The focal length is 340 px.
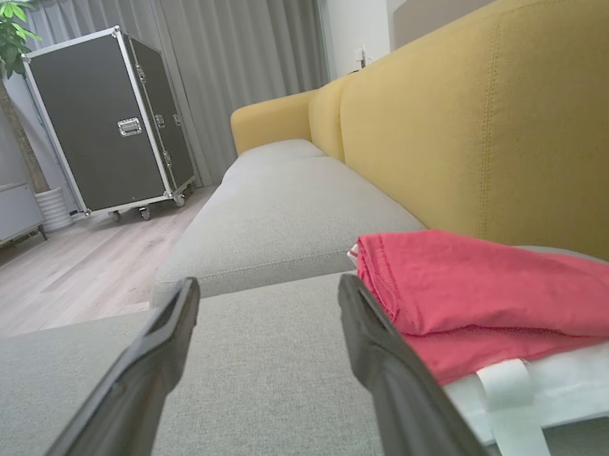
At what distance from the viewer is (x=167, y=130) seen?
9.034 feet

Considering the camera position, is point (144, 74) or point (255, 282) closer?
point (255, 282)

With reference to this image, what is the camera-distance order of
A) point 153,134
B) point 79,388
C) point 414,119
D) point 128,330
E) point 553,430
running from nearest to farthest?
point 553,430 < point 79,388 < point 128,330 < point 414,119 < point 153,134

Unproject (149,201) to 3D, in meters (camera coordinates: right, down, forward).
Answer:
(-1.187, -0.210, 2.547)

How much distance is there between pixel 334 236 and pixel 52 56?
2596 millimetres

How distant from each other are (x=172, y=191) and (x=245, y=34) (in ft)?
5.71

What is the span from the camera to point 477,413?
0.671 feet

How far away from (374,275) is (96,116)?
268.8cm

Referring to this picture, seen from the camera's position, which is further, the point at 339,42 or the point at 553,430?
the point at 339,42

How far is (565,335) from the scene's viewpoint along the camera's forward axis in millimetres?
217

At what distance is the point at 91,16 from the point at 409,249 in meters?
4.03

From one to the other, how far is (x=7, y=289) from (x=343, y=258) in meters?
2.03

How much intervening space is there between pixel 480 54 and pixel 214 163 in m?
3.31

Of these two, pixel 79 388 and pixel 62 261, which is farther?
pixel 62 261

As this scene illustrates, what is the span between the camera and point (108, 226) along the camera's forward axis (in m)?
2.64

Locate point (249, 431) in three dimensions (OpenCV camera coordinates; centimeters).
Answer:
(-3.7, 13.9, 22.0)

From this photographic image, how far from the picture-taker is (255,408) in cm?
23.9

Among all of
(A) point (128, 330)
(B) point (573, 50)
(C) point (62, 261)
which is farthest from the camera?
(C) point (62, 261)

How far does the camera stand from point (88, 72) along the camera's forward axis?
2.24 metres

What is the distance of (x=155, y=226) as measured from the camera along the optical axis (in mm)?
2364

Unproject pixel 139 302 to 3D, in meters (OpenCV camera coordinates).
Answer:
(-0.654, 0.296, 1.282)

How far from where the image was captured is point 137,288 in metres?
1.42

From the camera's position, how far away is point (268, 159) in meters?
1.87
